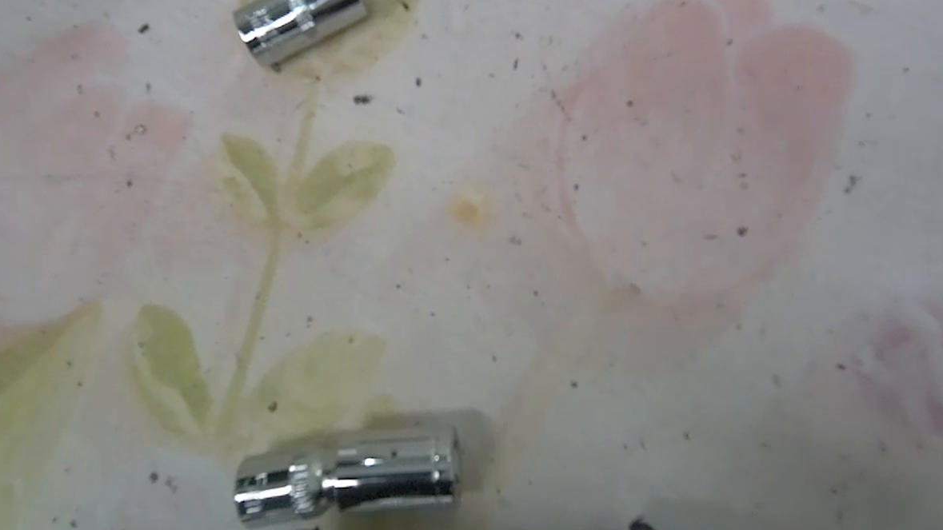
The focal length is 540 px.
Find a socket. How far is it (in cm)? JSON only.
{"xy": [348, 479], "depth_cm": 10.1}
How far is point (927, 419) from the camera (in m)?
0.099
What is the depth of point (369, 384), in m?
0.107
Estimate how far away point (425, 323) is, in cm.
10.8
